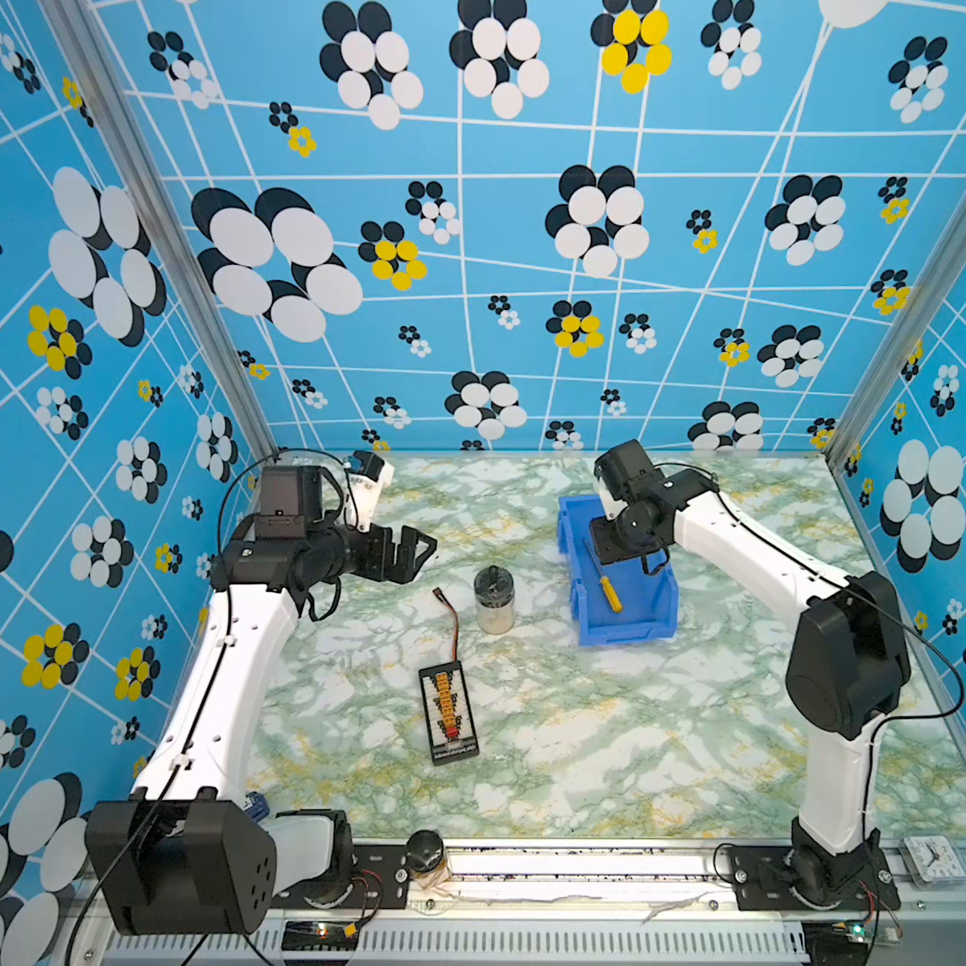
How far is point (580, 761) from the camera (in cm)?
84.5
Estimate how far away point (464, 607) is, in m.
1.001
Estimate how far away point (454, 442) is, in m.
1.244
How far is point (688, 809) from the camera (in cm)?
80.5
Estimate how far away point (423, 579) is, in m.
1.037
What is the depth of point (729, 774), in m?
0.832
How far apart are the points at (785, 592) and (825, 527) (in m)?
0.655
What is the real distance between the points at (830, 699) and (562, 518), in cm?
53.2
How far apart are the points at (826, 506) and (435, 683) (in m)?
0.801
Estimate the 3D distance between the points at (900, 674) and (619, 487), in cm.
35.6
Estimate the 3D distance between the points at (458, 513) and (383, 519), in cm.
14.2
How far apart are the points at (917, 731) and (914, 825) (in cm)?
13.6
